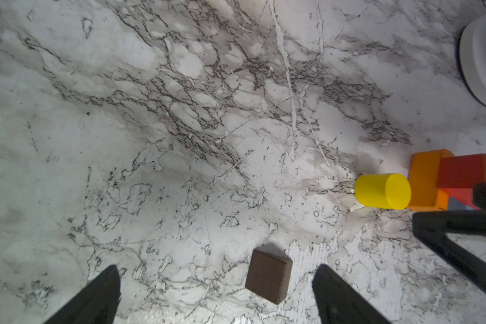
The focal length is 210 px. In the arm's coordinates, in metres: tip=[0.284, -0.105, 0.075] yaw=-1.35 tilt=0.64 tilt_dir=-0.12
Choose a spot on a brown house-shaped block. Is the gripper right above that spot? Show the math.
Brown house-shaped block: pixel (268, 275)
Spot straight below the gripper: (191, 241)
Error right in the picture ≈ 0.059 m
Error up in the picture ≈ -0.025 m
Picture right, in the arm's axes = (cos(yaw), sin(yaw)) = (cos(-1.35), sin(-1.35)) = (0.219, -0.976)
Picture up, in the arm's axes = (-sin(yaw), cos(yaw)) = (0.976, 0.219)
Move = error right * picture right + error up * picture up = 0.059 * (0.219, -0.976) + (-0.025) * (0.976, 0.219) = (-0.011, -0.063) m
Goal = tip + move = (0.284, -0.105) + (-0.011, -0.063) = (0.273, -0.168) m
Distance to move = sqrt((-0.011)^2 + (-0.063)^2) = 0.064 m
Lined up (within 0.02 m)? 0.064 >= 0.02, so no
